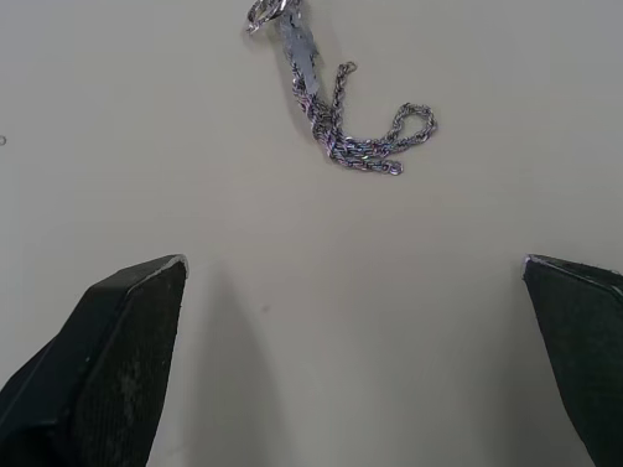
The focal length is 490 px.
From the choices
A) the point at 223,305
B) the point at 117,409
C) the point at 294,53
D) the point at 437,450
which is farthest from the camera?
the point at 294,53

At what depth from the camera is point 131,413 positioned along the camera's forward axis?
0.071 meters

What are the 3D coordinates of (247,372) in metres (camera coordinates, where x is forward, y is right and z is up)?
(0.107, -0.014, -0.030)

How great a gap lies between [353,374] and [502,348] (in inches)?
1.19

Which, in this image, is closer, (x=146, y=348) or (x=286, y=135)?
(x=146, y=348)

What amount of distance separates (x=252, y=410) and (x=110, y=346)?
0.154 ft

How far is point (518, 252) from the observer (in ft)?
0.344

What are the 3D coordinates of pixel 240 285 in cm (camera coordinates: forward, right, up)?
(11.6, -1.7, -1.2)

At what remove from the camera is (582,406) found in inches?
3.09

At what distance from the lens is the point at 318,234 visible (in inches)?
4.61

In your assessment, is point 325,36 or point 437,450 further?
point 325,36

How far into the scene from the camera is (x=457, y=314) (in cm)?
10.2

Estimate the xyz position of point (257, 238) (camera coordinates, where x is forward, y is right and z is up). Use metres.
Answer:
(0.120, -0.013, -0.001)

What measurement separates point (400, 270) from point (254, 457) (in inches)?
1.95

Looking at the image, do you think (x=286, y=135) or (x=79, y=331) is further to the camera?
(x=286, y=135)

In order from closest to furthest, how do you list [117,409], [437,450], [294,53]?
[117,409], [437,450], [294,53]

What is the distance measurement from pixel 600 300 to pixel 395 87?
0.077 meters

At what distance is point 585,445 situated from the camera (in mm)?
82

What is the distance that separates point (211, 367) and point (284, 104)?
0.072 metres

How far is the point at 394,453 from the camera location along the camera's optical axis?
0.311 feet

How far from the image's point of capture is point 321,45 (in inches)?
5.54

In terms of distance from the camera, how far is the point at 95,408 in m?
0.061
